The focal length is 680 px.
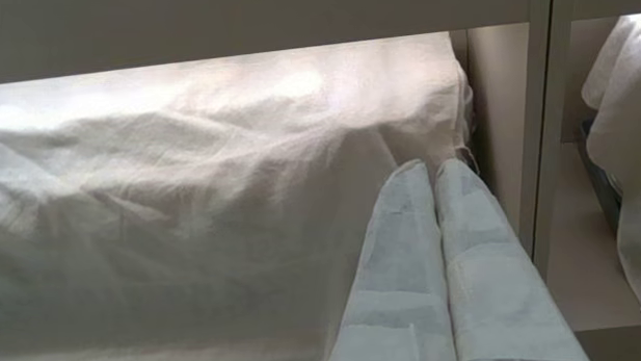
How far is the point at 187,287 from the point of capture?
0.790 meters

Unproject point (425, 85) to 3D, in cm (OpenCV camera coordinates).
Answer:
(11.8, -10.5, 75.5)

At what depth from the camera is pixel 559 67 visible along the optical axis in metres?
0.521

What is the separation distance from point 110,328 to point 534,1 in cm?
60.3

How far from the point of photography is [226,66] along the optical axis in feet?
2.779

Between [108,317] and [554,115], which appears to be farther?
[108,317]

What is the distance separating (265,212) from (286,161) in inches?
2.39

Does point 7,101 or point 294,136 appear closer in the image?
point 294,136

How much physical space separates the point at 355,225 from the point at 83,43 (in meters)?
0.335

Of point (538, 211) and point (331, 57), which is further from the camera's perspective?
point (331, 57)

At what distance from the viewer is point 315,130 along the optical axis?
73.9 cm

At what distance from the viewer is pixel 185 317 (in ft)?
2.622

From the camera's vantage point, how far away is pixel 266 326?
2.565 ft

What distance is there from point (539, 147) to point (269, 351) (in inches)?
15.37

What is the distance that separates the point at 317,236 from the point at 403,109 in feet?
0.547

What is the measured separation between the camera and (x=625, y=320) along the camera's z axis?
73.6 cm

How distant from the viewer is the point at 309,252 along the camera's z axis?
0.752m

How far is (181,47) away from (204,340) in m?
0.400

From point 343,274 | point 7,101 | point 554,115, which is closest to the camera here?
point 554,115

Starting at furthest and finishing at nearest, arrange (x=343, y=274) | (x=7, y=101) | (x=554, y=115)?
(x=7, y=101) > (x=343, y=274) > (x=554, y=115)

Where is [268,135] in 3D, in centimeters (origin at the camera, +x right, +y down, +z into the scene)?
(-5.6, -4.9, 76.6)

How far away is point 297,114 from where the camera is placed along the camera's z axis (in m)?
0.766

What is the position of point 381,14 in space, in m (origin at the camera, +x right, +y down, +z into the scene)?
(0.045, -0.119, 0.494)
